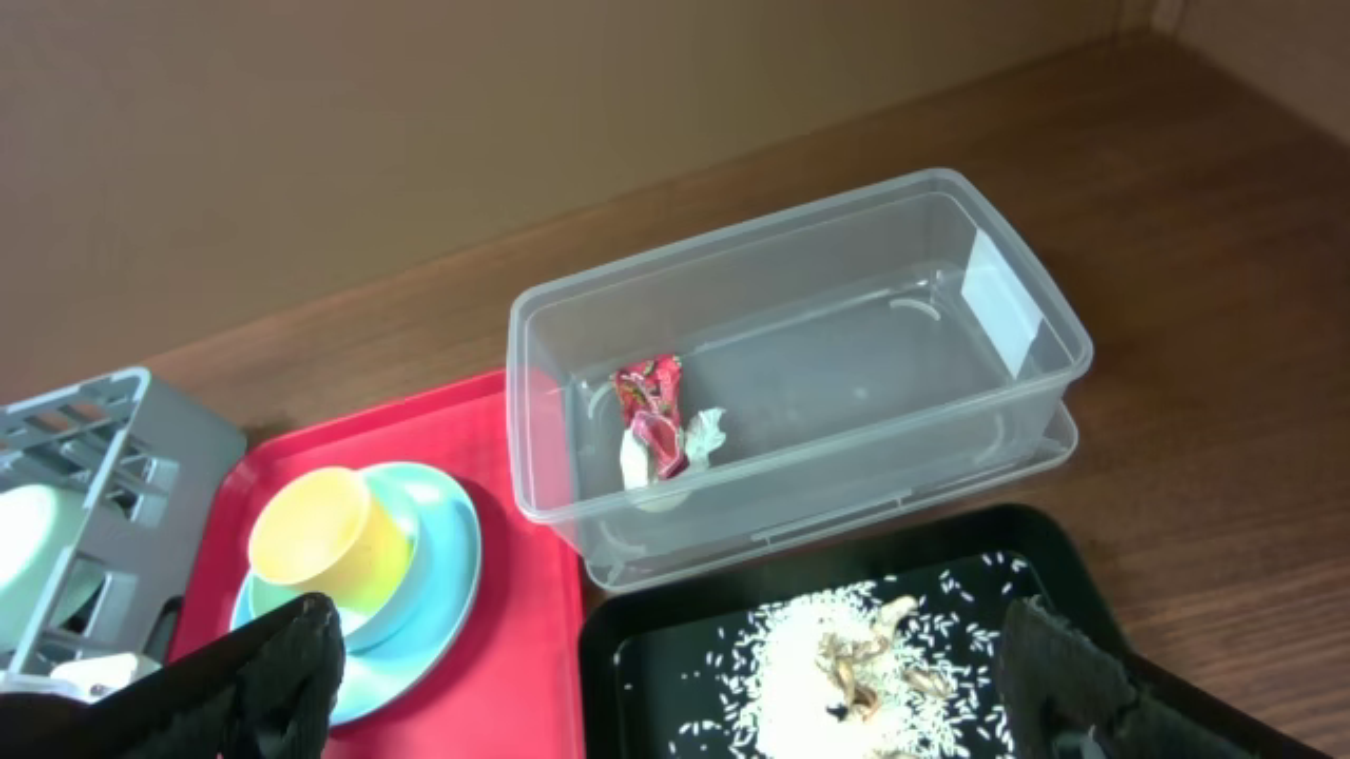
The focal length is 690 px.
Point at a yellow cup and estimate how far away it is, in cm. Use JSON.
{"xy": [330, 547], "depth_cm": 40.0}
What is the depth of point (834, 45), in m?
0.620
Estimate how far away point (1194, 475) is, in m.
0.395
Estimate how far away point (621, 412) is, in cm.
51.2
